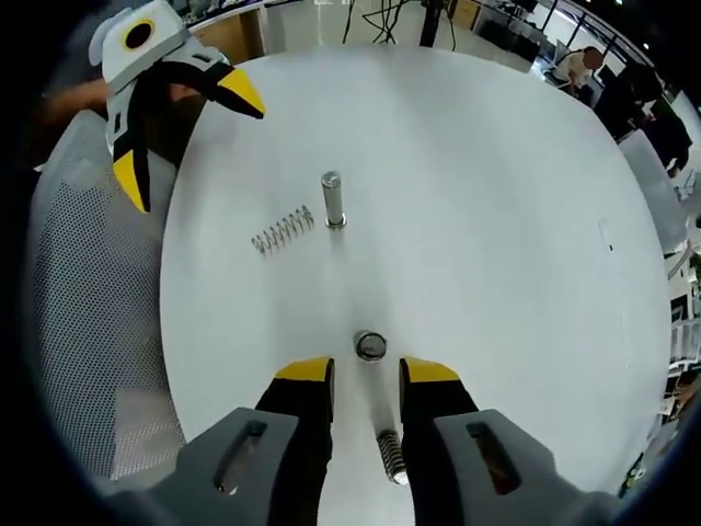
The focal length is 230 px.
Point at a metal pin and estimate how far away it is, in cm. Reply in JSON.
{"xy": [370, 346], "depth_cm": 15.7}
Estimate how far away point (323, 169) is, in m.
0.207
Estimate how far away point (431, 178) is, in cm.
20.9
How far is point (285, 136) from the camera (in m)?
0.221
